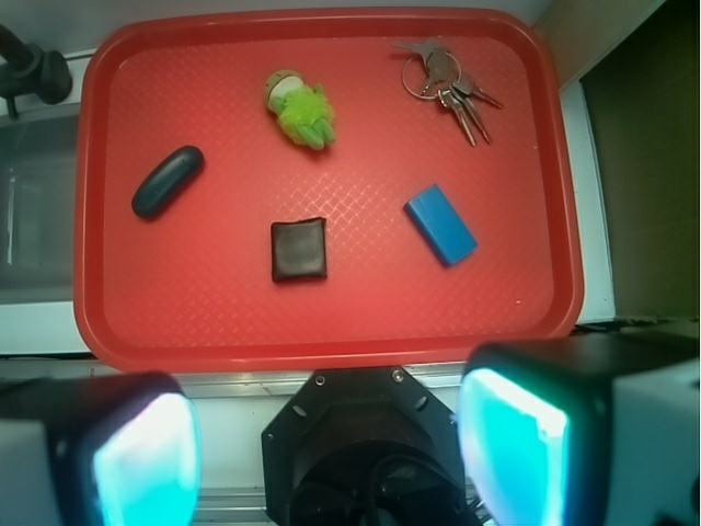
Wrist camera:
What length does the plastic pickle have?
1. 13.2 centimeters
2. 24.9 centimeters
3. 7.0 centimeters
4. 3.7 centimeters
3
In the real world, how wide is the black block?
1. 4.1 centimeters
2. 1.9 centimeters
1
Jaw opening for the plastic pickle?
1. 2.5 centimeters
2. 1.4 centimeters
1
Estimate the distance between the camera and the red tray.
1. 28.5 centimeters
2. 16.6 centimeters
1
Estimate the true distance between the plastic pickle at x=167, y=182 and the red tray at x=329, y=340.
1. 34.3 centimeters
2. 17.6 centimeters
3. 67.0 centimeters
2
